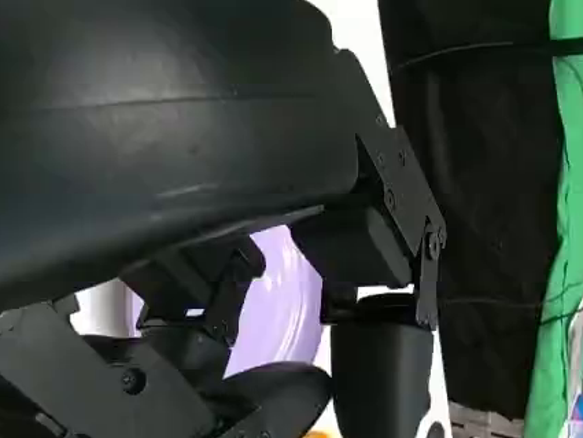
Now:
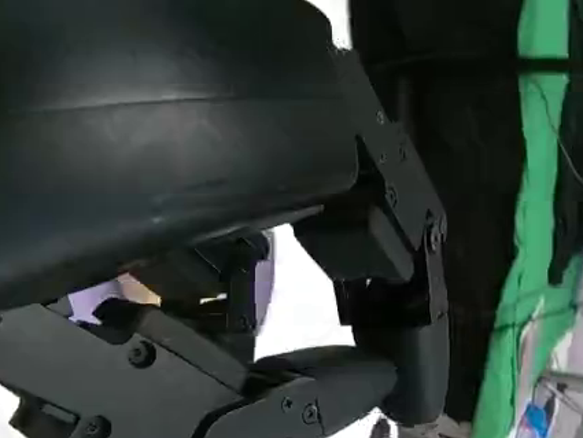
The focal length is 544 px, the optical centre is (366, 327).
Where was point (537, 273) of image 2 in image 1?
[581, 261]
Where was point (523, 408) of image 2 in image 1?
[574, 400]
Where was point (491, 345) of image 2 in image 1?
[540, 339]
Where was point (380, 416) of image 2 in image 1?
[433, 419]
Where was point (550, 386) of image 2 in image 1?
out of view
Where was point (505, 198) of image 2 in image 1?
[545, 187]
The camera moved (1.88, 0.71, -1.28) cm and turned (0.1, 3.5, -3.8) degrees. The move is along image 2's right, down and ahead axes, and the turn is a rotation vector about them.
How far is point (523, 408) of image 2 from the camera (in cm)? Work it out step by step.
Same point in image 1: (574, 400)
Lens distortion: small
Without the rotation = (574, 400) rotated by (-0.1, -3.5, 3.8) degrees = (532, 412)
Disparity in x = 532 - 523 = 9 px, too small to triangulate
Estimated depth ≈ 130.9 cm
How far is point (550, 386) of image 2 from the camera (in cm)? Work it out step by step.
Same point in image 1: out of view, so can't triangulate
Estimated depth ≈ 151.6 cm
